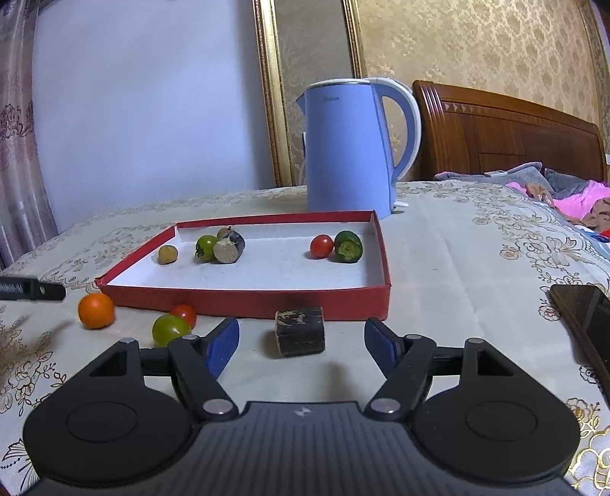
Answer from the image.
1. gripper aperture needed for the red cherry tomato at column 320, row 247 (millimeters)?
27 mm.
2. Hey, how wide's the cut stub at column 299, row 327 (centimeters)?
3.2 cm.
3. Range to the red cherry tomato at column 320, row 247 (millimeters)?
328 mm.
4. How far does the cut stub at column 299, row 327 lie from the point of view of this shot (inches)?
7.3 in.
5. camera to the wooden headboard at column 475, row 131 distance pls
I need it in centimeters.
102.1 cm.
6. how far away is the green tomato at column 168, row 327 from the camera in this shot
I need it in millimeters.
203 mm.
